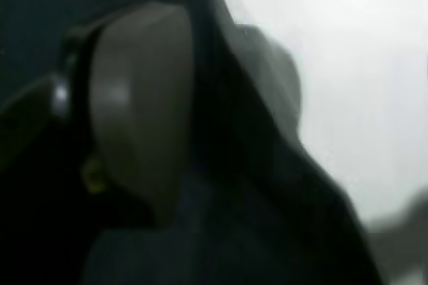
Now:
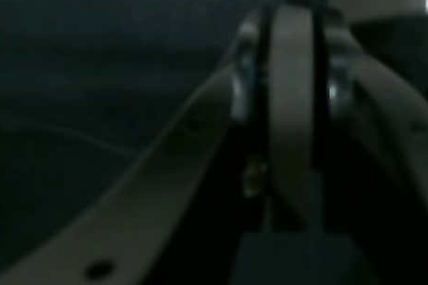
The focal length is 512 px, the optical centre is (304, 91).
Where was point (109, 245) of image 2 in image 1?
on the gripper
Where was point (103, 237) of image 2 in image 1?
on the gripper
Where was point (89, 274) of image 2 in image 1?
on the gripper
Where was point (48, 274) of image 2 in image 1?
on the gripper
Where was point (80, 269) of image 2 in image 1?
on the gripper
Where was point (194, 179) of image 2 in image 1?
on the gripper
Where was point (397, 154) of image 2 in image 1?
on the gripper
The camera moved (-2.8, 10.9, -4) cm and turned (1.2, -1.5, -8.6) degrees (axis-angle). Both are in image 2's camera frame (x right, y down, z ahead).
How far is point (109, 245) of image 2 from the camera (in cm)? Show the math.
Match in image 1: it moves with the camera, so can't triangulate
Estimated depth ≈ 6.2 cm
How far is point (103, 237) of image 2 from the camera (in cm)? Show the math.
Match in image 1: it moves with the camera, so can't triangulate
Estimated depth ≈ 6.3 cm
